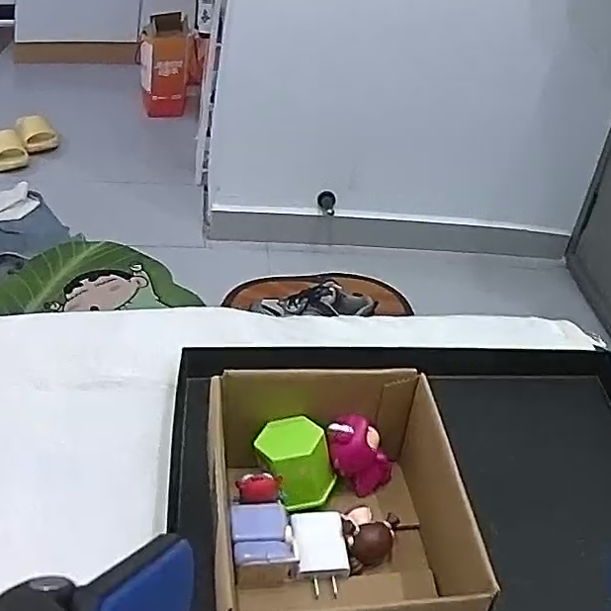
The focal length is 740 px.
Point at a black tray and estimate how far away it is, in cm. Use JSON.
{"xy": [544, 442], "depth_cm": 66.8}
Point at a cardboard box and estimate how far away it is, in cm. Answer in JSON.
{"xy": [465, 561], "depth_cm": 46.3}
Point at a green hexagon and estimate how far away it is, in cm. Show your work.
Pixel: (294, 459)
Edge pixels: (283, 418), (306, 508)
Size in the image = sqrt((306 - 283)^2 + (508 - 418)^2) = 93 px
Actual size: about 6.9 cm
Distance = focal length * actual size / size in the image = 740 * 6.9 / 93 = 54.9 cm
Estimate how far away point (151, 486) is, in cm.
55.1
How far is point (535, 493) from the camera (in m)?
0.619
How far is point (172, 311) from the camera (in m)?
0.706
